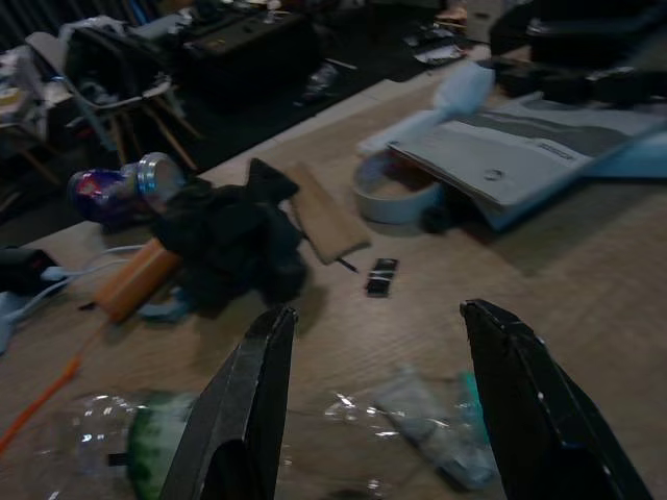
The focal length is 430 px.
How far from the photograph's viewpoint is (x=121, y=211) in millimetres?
413

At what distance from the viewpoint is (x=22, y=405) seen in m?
0.291

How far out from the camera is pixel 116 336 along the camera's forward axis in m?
0.323

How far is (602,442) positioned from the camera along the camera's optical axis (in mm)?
67

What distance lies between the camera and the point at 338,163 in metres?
0.428

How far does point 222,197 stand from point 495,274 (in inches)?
7.56

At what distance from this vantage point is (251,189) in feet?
0.983

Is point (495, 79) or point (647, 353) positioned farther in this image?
point (495, 79)

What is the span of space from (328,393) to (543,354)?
17.3 cm

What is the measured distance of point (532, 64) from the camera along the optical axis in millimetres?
439

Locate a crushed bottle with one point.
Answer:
[104,448]

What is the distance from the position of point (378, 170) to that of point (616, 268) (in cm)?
21.0

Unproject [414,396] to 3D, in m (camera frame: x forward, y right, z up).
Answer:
(0.217, 0.038, -0.075)

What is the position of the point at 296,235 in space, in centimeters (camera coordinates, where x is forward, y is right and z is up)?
(30.4, -3.0, 0.9)

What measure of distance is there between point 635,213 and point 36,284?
48.4 centimetres

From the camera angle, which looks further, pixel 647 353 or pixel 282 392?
pixel 647 353

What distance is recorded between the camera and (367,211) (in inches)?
13.89

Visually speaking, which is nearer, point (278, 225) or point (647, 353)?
point (647, 353)
